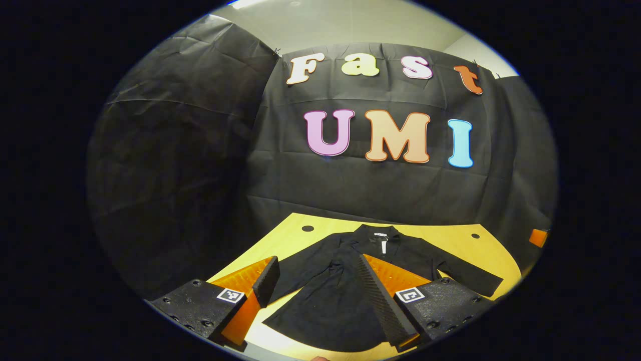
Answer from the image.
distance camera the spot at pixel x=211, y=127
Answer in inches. 23.4 inches.
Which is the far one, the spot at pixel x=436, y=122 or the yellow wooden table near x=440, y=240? The spot at pixel x=436, y=122.
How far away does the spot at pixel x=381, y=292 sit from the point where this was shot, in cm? 7.3 centimeters.
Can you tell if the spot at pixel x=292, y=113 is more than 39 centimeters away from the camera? Yes.
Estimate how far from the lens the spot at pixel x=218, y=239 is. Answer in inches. 28.1 inches.
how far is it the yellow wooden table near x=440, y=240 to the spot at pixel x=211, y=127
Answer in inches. 47.4 inches.
